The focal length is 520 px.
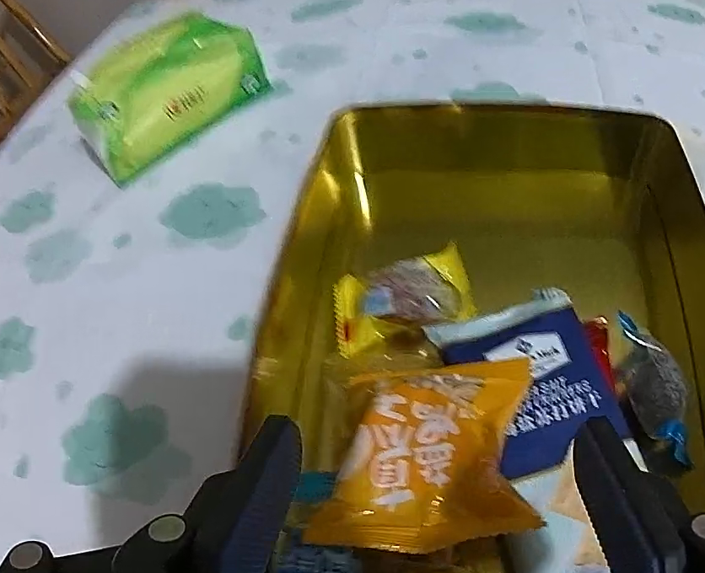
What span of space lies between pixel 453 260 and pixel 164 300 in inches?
6.12

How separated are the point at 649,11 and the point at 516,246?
332 mm

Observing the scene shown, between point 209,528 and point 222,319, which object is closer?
point 209,528

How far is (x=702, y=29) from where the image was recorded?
1.155 feet

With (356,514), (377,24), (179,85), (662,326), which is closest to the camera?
(356,514)

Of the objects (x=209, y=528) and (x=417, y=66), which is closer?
(x=209, y=528)

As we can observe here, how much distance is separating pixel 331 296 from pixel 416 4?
1.054 feet

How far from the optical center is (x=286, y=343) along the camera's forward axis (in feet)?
0.670

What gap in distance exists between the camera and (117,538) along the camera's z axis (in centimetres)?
19.9

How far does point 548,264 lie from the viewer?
23.8 centimetres

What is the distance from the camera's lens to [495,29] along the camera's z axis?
37.8 centimetres

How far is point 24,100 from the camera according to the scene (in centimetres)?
124.6

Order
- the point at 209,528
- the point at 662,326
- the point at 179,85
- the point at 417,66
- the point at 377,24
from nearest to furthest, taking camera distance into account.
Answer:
the point at 209,528 → the point at 662,326 → the point at 179,85 → the point at 417,66 → the point at 377,24

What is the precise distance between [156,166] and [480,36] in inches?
10.47

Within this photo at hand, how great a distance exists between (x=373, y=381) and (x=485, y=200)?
13.7 centimetres

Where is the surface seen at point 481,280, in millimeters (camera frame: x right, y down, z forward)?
(61, -3, 240)

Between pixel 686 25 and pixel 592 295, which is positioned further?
pixel 686 25

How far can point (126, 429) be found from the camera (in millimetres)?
231

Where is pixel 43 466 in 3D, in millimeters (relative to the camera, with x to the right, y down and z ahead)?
(-166, 91, 226)

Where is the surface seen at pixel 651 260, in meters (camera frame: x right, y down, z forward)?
(0.147, -0.013, 0.227)

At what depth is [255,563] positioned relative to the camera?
8.0 cm

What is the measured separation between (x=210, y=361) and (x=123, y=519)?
88 millimetres

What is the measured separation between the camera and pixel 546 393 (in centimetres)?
17.1
